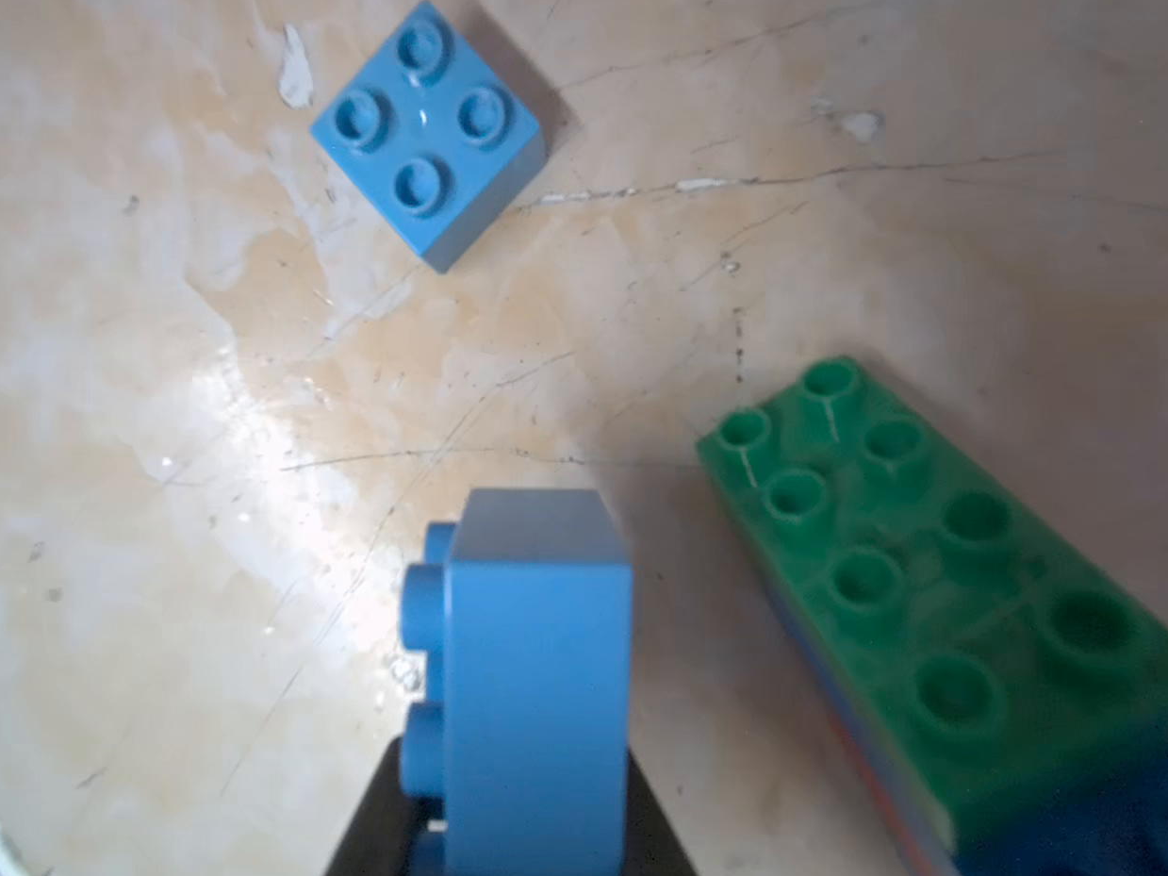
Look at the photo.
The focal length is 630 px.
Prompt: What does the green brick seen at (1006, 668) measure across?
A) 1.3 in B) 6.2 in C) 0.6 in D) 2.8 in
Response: A)

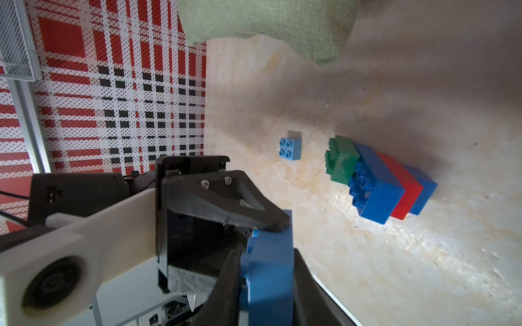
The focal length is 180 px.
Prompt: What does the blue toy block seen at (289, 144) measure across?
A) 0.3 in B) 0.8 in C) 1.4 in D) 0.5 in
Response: C)

